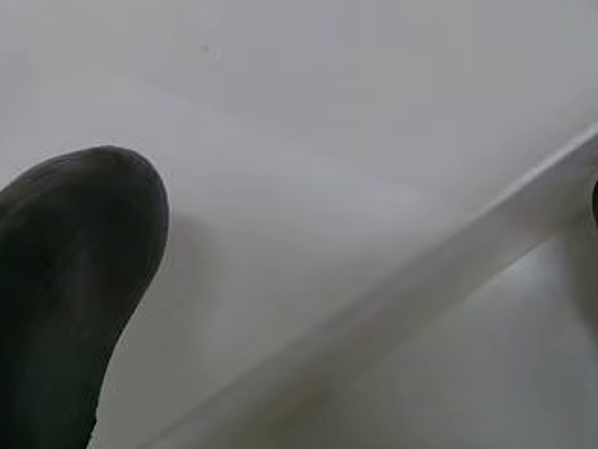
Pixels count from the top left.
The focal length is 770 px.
measured depth of the spot at column 76, row 366 - 3 in.
the spot at column 19, row 315 distance from viewpoint - 3 in.
depth reading for the spot at column 195, row 12 - 6 in.
the spot at column 459, row 432 depth value - 4 in.
Euclidean distance the spot at column 221, row 51 to the spot at column 19, row 315 - 3 in.
